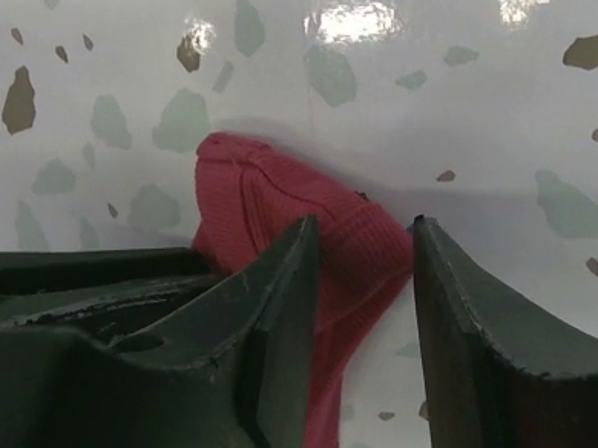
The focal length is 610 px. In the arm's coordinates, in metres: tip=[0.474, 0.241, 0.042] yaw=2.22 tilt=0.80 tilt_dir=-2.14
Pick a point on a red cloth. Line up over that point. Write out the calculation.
Red cloth: pixel (256, 189)
Going straight down, the gripper lands at: (384, 218)
Error right in the picture ~ -0.035 m
Error up in the picture ~ 0.007 m
Picture right, in the arm's axes = (cos(yaw), sin(yaw)) = (cos(2.22), sin(2.22)) = (-0.605, 0.797)
Picture up, in the arm's axes = (-sin(yaw), cos(yaw)) = (-0.797, -0.605)
Move = error right * picture right + error up * picture up = -0.035 * (-0.605, 0.797) + 0.007 * (-0.797, -0.605) = (0.016, -0.032) m
Target = tip + move = (0.474, 0.241) + (0.016, -0.032) = (0.490, 0.209) m
Length of the move = sqrt(0.016**2 + (-0.032)**2) = 0.036 m
Lined up to begin with (within 0.02 m)? 0.036 >= 0.02, so no
